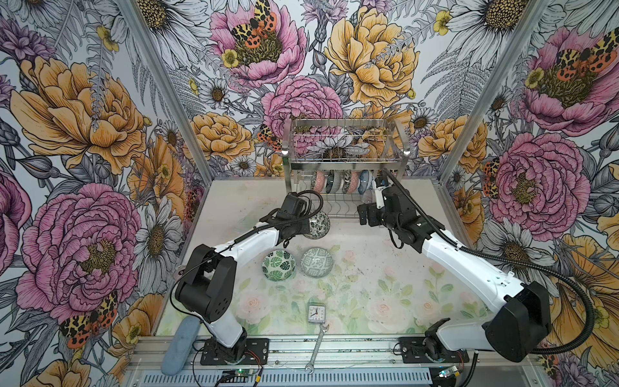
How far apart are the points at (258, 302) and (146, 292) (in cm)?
36.2
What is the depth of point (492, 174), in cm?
94.3
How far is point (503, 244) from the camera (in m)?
0.892
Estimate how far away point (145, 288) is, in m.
0.801
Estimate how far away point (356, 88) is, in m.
0.931
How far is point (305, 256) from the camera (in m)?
0.916
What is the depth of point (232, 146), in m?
1.113
